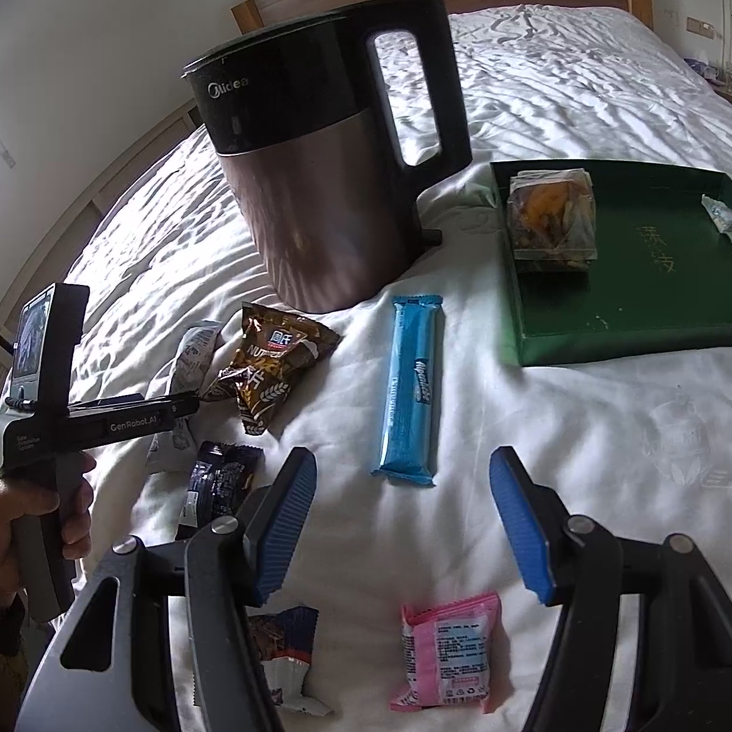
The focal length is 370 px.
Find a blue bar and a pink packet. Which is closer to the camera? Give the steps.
Blue bar: at (410, 389), depth ≈ 22.5 cm
Pink packet: at (452, 656), depth ≈ 13.3 cm
Comparison: 13.3 < 22.5
Closer: pink packet
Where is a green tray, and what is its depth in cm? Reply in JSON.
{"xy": [709, 294], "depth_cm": 21.7}
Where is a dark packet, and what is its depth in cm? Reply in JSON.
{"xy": [218, 484], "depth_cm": 20.5}
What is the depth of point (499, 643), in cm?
14.0
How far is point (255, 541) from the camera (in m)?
0.071
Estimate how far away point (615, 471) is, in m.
0.168
